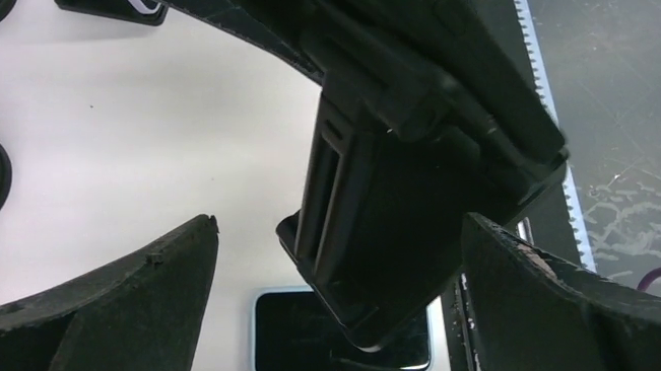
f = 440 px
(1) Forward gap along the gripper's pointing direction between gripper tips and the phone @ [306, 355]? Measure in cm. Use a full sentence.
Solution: The approach-axis offset between the TCP and the phone @ [306, 355] is 2.9 cm.
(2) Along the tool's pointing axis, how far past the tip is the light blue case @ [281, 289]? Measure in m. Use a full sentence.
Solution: To be level with the light blue case @ [281, 289], the gripper must still advance 0.079 m.
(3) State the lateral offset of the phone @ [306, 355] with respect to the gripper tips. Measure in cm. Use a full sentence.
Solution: To be in line with the phone @ [306, 355], the fingertips should slide 2.9 cm to the left.
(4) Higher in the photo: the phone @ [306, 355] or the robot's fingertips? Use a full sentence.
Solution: In the photo, the robot's fingertips appear higher than the phone @ [306, 355].
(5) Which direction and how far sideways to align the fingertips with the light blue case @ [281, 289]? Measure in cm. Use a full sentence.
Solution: The left/right gap between the gripper fingers and the light blue case @ [281, 289] measures 5.1 cm to the left.
